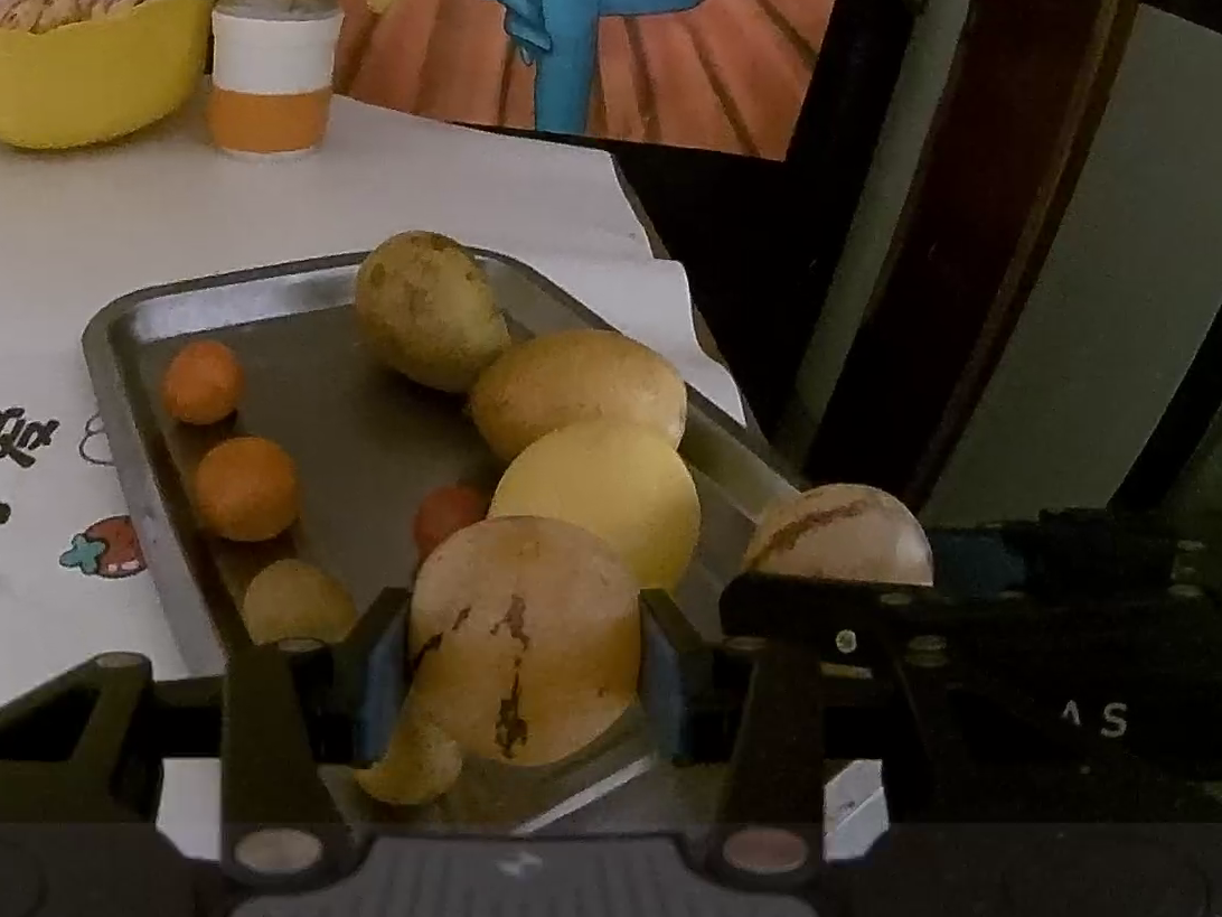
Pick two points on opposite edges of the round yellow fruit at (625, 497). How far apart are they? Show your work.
True size ≈ 5.1 cm
Edge pixels: (526, 450), (698, 532)
Apparent size = √((698 - 526)² + (532 - 450)²) = 191 px
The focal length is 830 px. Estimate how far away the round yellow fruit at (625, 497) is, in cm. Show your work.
Distance = focal length × true size / apparent size = 830 × 5.1 / 191 = 22.2 cm
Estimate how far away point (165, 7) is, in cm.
40.8
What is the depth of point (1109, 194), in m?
0.616
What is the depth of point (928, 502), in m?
0.896
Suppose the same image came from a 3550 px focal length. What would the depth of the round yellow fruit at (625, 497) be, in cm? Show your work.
Distance = focal length × true size / apparent size = 3550 × 5.1 / 191 = 94.8 cm
